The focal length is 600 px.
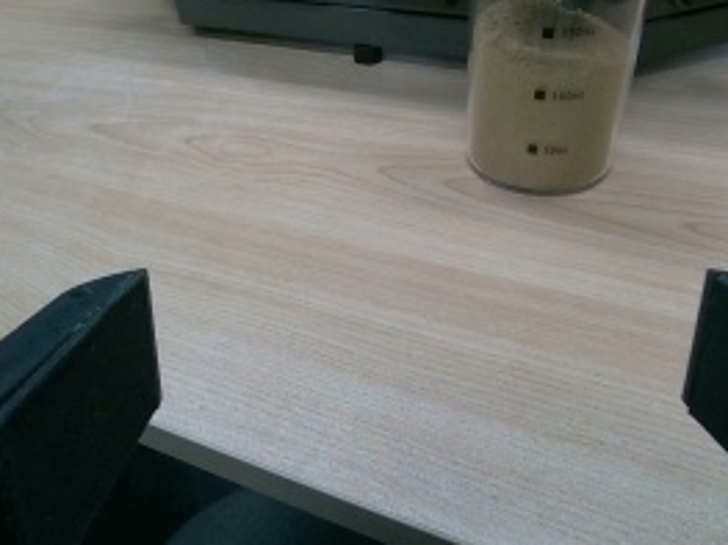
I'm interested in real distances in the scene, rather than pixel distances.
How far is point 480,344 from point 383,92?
0.161 metres

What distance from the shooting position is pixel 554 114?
0.649 feet

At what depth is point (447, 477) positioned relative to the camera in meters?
0.143

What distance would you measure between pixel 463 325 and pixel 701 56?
218 millimetres

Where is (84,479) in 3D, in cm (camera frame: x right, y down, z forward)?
(-3.3, 2.4, 7.2)

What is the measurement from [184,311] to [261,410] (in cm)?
4.8

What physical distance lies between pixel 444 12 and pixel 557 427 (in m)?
0.195

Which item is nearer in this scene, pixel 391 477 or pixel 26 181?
pixel 391 477

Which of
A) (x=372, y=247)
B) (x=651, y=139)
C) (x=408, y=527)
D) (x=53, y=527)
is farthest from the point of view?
(x=651, y=139)

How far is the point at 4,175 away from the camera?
26.0cm

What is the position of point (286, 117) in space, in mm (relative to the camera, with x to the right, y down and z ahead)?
(-36, -72, 278)

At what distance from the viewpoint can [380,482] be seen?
0.470 feet

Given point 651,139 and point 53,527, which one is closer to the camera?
point 53,527

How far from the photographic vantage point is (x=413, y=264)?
0.198m

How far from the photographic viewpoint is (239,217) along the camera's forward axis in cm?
22.4

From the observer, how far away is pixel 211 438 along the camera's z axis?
156 mm

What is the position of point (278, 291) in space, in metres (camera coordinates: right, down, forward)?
(-0.027, 0.006, 0.194)

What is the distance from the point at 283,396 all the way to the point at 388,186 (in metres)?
0.100

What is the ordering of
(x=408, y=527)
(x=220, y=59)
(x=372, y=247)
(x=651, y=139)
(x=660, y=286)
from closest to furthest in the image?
(x=408, y=527) → (x=660, y=286) → (x=372, y=247) → (x=651, y=139) → (x=220, y=59)

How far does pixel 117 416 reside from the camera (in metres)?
0.080

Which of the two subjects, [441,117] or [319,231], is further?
[441,117]

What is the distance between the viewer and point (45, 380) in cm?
6.4

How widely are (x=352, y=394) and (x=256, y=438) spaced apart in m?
0.027
